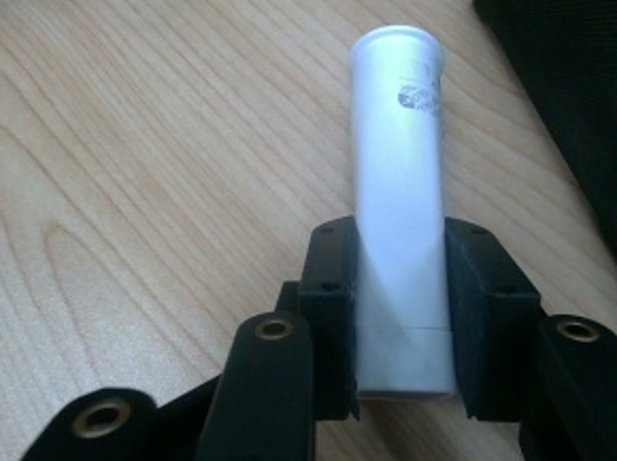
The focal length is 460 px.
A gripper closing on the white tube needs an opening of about 0.7 inches.
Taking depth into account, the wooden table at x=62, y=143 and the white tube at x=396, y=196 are 3.9 inches apart.
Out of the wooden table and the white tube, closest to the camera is the white tube.
